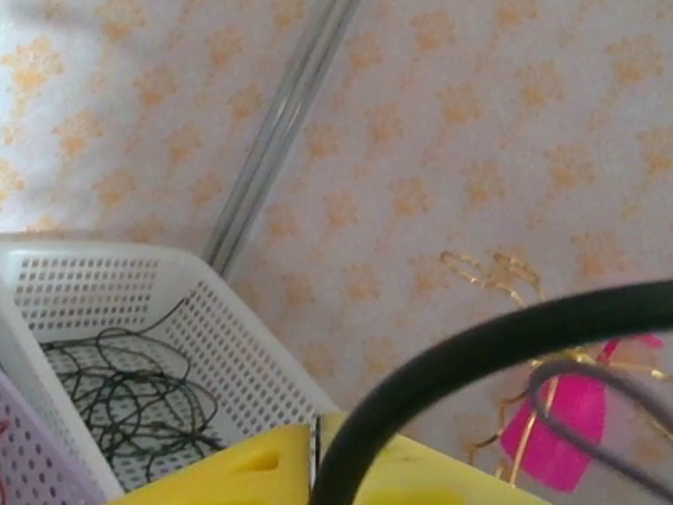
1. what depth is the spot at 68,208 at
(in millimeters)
697 millimeters
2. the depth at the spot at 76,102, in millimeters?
624 millimeters
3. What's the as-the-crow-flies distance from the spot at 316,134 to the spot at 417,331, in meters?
0.278 meters
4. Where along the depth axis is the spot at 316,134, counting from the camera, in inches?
33.3 inches
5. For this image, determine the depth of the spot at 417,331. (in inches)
31.3 inches
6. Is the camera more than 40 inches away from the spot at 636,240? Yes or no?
no
